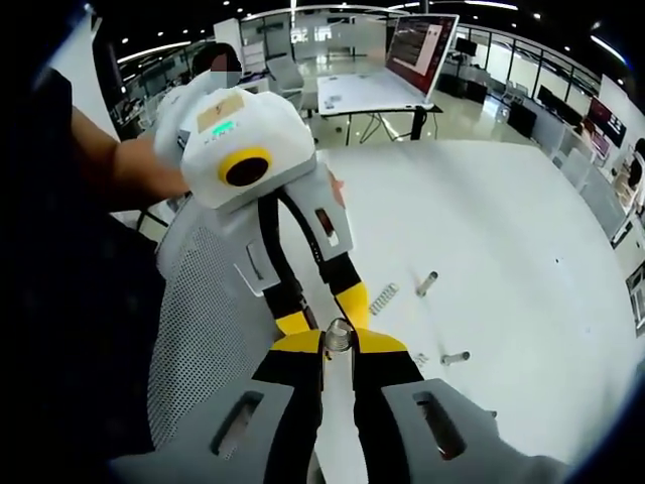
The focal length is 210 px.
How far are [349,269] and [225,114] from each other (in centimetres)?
11.6

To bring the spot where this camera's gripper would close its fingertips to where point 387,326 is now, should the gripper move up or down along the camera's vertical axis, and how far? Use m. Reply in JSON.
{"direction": "down", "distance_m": 0.060}

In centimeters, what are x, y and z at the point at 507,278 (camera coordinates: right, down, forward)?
(32.0, 7.5, 28.5)

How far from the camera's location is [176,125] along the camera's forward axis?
0.249 ft

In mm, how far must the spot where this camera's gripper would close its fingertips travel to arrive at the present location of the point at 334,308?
169

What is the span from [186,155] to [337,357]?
10.56 inches

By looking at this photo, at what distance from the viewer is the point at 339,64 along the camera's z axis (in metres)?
3.874

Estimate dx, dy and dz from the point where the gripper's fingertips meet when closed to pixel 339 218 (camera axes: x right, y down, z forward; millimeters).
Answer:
(1, -74, 13)

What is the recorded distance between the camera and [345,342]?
0.109m

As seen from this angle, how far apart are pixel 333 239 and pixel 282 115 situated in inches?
3.24

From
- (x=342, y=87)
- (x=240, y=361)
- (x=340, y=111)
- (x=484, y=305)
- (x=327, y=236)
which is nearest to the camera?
(x=327, y=236)

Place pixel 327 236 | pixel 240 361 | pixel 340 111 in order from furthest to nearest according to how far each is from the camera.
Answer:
pixel 340 111, pixel 240 361, pixel 327 236

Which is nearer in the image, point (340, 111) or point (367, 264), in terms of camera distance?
point (367, 264)

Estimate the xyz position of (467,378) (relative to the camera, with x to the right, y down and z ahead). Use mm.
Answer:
(189, 196, 203)

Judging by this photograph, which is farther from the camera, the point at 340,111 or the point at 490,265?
the point at 340,111

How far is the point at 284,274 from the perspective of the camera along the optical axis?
5.46 inches

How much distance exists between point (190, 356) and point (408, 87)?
680 mm

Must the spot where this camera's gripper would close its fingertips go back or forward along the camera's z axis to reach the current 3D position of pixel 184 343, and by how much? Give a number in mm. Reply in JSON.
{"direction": "forward", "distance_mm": 39}

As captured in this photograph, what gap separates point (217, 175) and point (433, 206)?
1.342 ft

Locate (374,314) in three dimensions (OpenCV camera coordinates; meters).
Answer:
(0.060, 0.107, 0.281)

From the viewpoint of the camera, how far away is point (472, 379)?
200mm

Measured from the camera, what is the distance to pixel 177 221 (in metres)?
0.198

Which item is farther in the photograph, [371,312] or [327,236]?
[371,312]

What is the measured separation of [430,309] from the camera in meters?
0.276

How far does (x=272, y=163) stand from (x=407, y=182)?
1.356 ft

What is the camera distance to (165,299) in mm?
162

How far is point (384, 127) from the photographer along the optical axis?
2.328m
